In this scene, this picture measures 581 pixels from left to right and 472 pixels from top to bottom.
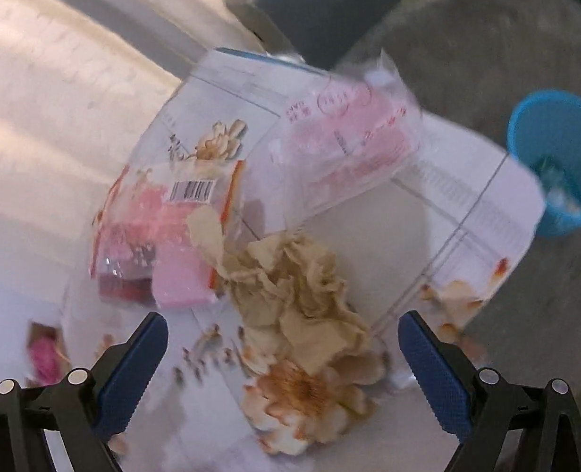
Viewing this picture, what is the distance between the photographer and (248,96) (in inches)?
13.92

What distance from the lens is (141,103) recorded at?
2.862 feet

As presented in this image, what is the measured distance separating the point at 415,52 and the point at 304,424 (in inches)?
40.24

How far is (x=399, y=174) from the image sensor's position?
194 mm

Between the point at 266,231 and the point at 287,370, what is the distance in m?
0.125

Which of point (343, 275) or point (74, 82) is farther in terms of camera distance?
point (74, 82)

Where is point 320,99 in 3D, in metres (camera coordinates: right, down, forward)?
(0.031, -0.138, 0.269)

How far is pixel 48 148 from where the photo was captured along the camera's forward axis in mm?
763

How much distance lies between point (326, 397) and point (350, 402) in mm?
16

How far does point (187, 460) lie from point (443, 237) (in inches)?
13.30

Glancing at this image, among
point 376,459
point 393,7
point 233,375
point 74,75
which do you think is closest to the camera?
point 376,459

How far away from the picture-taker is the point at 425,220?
0.571 ft

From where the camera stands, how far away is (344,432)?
0.527 feet

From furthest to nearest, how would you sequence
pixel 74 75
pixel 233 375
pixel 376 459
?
1. pixel 74 75
2. pixel 233 375
3. pixel 376 459

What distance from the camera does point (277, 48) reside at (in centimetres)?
90.0

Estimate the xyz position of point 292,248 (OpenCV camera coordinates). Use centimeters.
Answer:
(0.2, 0.8, 19.6)

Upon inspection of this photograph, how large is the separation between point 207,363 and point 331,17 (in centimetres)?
104.9

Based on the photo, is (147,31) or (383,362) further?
(147,31)

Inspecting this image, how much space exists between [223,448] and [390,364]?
184mm

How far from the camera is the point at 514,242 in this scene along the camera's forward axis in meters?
0.134

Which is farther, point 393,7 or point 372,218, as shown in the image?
point 393,7

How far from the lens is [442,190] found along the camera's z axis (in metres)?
0.171

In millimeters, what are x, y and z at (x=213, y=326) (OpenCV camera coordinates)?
(-77, 91, 272)
